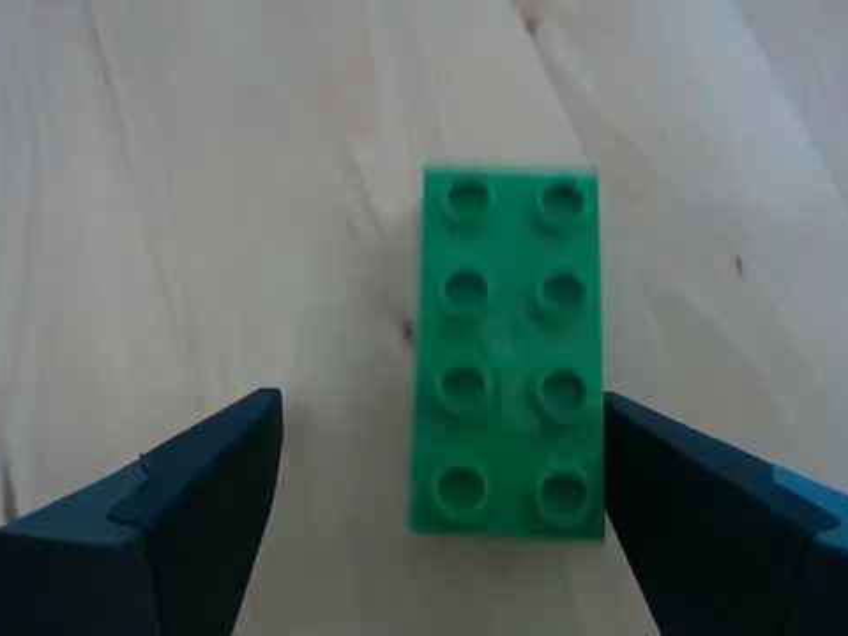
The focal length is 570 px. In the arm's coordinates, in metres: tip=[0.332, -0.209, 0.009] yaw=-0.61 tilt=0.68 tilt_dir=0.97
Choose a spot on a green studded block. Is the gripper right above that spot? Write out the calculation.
Green studded block: at (506, 354)
Where the gripper would land: (432, 422)
Error right in the image ~ 0.011 m
Error up in the image ~ 0.008 m
Image right, in the arm's axes = (cos(yaw), sin(yaw)) = (cos(-0.61), sin(-0.61)) = (0.820, -0.573)
Image up, in the arm's axes = (-sin(yaw), cos(yaw)) = (0.573, 0.820)
Move = error right * image right + error up * image up = 0.011 * (0.820, -0.573) + 0.008 * (0.573, 0.820) = (0.014, 0.000) m
New position = tip + move = (0.332, -0.209) + (0.014, 0.000) = (0.346, -0.209) m
Distance to move = sqrt(0.014**2 + 0.000**2) = 0.014 m
Lined up (within 0.02 m)? 0.014 < 0.02, so yes
